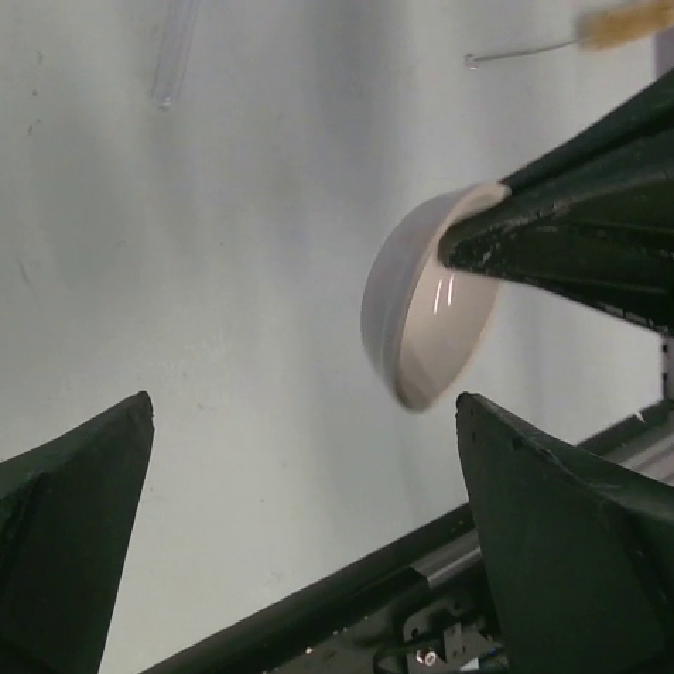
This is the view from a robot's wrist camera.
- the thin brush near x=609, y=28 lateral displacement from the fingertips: right 22.7 cm
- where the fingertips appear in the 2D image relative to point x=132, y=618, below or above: above
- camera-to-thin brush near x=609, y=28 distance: 40.5 cm
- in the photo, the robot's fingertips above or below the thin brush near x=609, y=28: below
